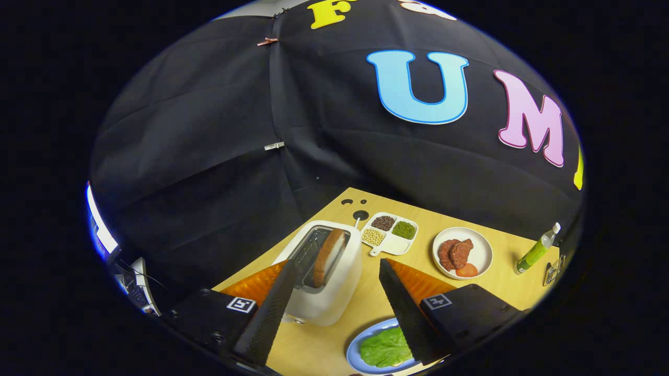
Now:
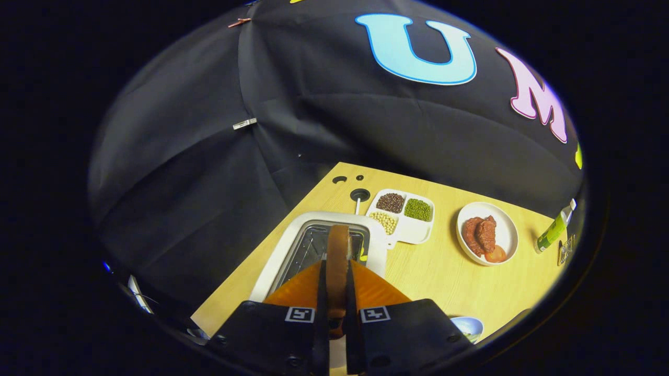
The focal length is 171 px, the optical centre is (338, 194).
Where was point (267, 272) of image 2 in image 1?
[284, 252]
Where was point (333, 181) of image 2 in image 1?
[342, 203]
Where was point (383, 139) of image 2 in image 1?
[386, 170]
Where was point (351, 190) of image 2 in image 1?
[354, 211]
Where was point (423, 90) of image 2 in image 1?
[418, 128]
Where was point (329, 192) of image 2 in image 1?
[336, 211]
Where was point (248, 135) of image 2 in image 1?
[275, 156]
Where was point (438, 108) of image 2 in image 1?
[431, 145]
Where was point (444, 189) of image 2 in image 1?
[432, 215]
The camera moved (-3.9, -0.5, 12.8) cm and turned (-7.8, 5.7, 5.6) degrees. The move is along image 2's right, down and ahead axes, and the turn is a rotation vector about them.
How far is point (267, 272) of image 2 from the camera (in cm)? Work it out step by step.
Same point in image 1: (284, 252)
Lens distortion: too large to triangulate
Estimated depth ≈ 15.2 cm
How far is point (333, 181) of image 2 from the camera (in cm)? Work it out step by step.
Same point in image 1: (342, 203)
Lens distortion: small
Corrected for the turn = (342, 203) rotated by (7.8, -5.7, -5.6) degrees = (325, 180)
Disparity in x = 325 - 333 = -8 px, too small to triangulate
Estimated depth ≈ 53.1 cm
